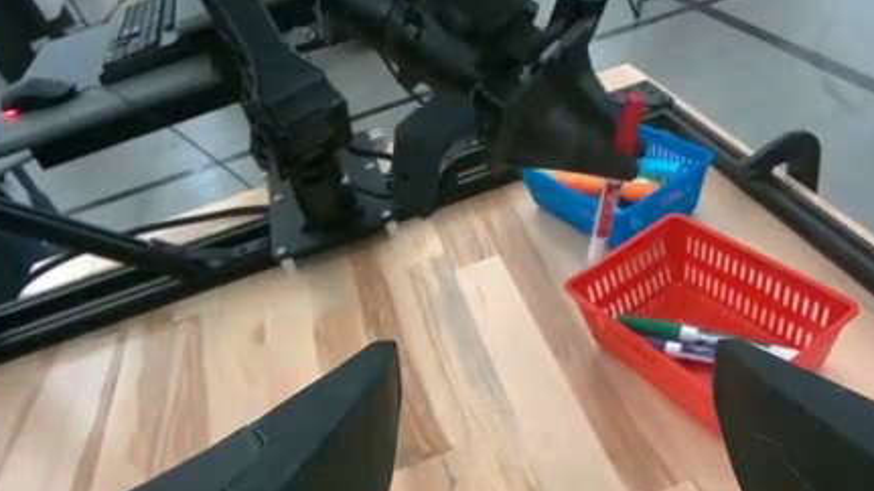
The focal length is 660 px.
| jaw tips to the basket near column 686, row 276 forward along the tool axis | 37.4 centimeters |
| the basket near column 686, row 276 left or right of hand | Right |
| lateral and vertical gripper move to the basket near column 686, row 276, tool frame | Right 13.9 centimeters; down 14.3 centimeters |
